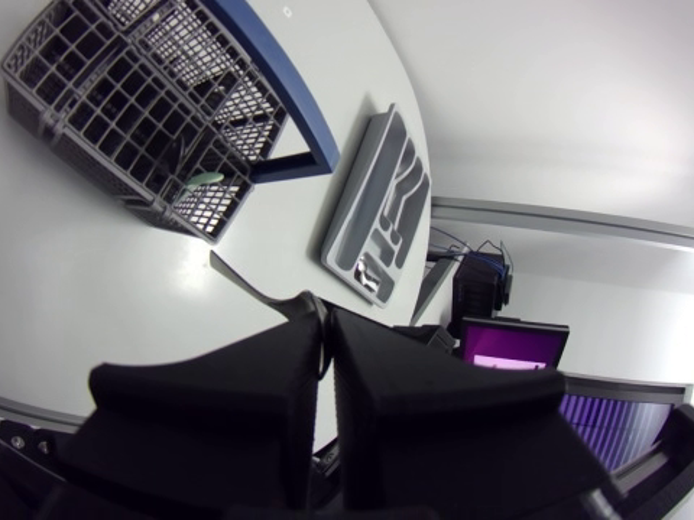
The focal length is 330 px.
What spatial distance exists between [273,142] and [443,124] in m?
0.860

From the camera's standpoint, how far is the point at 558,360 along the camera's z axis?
1.089m

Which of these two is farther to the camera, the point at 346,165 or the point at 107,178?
the point at 346,165

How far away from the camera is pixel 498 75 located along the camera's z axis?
2.267ft

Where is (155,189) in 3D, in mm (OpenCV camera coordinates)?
(-133, -47, 196)

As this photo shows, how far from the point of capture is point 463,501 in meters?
0.030

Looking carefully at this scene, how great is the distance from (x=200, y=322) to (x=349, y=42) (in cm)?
56.4

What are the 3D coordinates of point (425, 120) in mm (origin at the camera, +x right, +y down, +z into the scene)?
(262, -449, 978)

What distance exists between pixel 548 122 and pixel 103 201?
1.041 meters

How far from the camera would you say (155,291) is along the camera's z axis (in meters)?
0.315

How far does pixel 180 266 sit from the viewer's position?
0.339 m

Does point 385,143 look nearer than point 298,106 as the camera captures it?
No

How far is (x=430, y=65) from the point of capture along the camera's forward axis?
0.746m

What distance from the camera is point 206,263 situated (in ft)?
1.215

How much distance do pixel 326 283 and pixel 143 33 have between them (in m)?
0.489

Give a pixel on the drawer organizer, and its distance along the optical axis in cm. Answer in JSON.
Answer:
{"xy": [378, 204], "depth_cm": 62.7}

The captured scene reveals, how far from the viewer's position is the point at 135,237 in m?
0.287

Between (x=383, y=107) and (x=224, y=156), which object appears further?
(x=383, y=107)
